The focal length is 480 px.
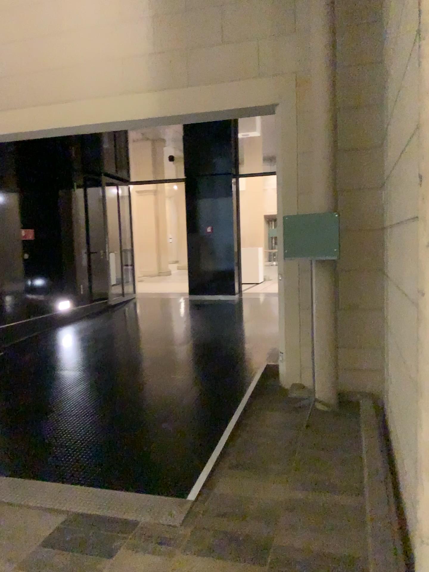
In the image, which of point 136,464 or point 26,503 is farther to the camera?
point 136,464

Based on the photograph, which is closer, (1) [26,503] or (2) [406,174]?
(2) [406,174]

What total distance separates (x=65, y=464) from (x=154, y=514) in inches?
34.8

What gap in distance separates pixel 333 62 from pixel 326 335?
243 cm

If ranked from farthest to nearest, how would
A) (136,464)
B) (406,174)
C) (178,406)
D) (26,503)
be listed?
(178,406) → (136,464) → (26,503) → (406,174)

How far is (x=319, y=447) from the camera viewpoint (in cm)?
361

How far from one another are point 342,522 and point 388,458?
73 cm

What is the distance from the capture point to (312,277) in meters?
4.36

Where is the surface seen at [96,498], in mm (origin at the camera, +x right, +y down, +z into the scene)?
(-739, 1325, 2951)

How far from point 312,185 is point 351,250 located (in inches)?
35.3

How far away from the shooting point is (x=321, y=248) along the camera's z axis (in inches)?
163

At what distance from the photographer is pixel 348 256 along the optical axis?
4875mm

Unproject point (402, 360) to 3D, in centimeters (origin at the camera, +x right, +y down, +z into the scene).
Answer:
(101, 41, 257)

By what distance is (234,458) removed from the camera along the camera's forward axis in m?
3.48

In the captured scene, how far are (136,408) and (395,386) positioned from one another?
2.29 metres

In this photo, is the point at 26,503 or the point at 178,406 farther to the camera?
the point at 178,406

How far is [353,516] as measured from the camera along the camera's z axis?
2.67 m

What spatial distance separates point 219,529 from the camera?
8.59 ft

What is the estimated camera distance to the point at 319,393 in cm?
449

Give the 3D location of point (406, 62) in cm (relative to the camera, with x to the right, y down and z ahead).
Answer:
(96, -112, 240)

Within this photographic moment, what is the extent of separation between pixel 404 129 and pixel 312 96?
193 centimetres

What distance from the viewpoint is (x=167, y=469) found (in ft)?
10.7

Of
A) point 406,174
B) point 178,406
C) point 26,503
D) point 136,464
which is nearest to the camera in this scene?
point 406,174
